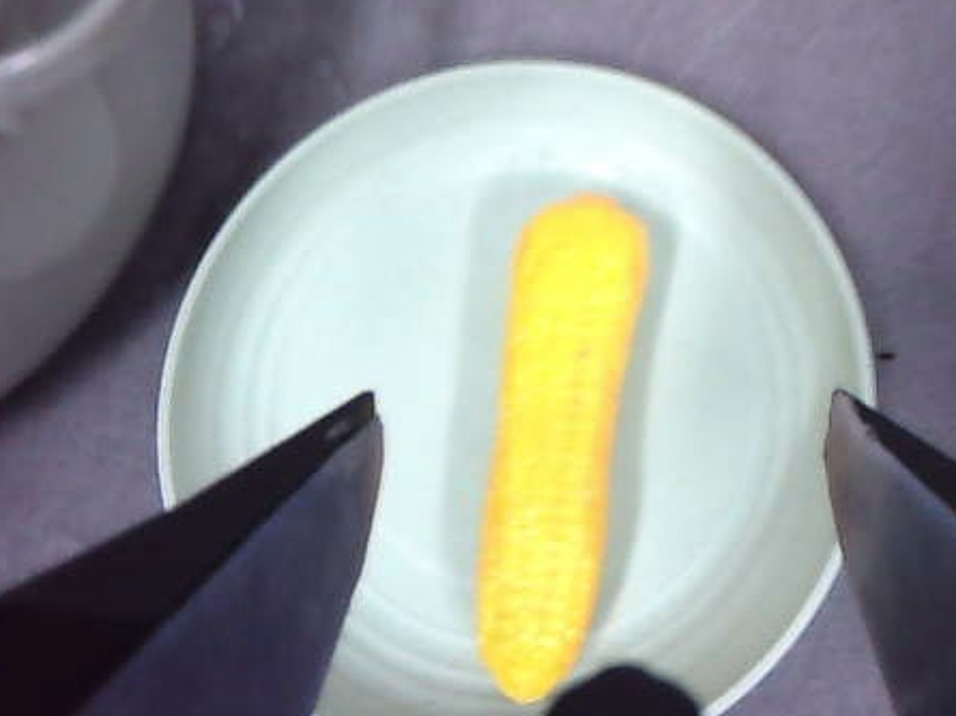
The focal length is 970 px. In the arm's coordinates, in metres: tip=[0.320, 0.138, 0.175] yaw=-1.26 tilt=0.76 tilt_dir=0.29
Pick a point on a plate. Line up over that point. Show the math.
Plate: pixel (312, 295)
Where the gripper would land: (590, 513)
Offset right in the picture ~ -0.087 m
Offset up in the picture ~ 0.067 m
Picture right, in the arm's axes = (cos(yaw), sin(yaw)) = (cos(-1.26), sin(-1.26)) = (0.306, -0.952)
Picture up, in the arm's axes = (-sin(yaw), cos(yaw)) = (0.952, 0.306)
Move = offset right * picture right + offset up * picture up = -0.087 * (0.306, -0.952) + 0.067 * (0.952, 0.306) = (0.037, 0.103) m
Target = tip + move = (0.320, 0.138) + (0.037, 0.103) = (0.357, 0.241) m
Distance to move = sqrt(0.037**2 + 0.103**2) = 0.109 m
Lined up before moving (within 0.02 m)? 0.109 >= 0.02, so no
